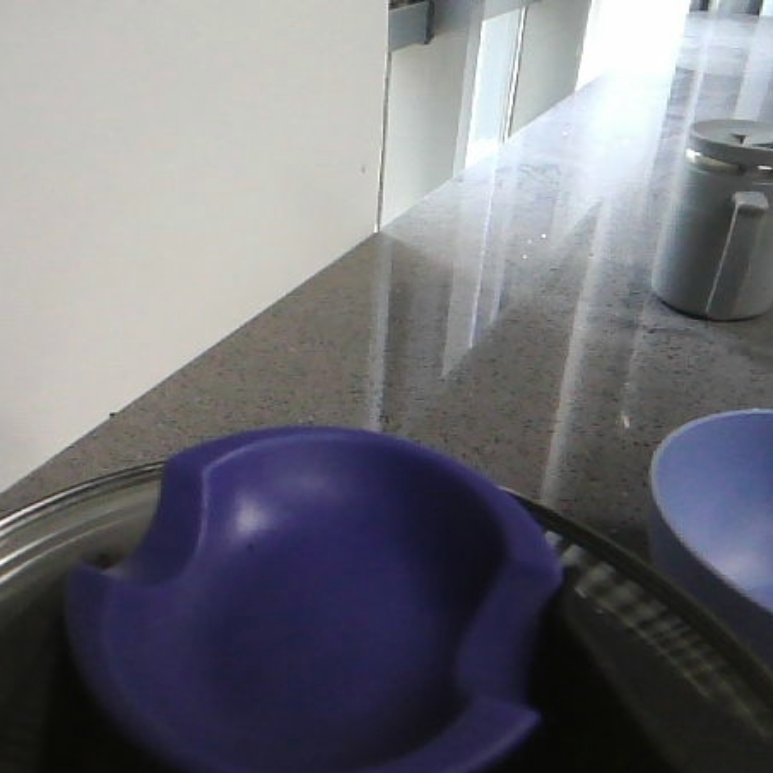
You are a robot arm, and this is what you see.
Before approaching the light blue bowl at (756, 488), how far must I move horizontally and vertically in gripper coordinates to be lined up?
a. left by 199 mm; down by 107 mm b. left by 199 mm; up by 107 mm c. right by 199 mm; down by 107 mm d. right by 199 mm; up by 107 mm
c.
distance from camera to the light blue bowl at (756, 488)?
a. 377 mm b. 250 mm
a.
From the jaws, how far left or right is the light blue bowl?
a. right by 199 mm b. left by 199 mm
a.
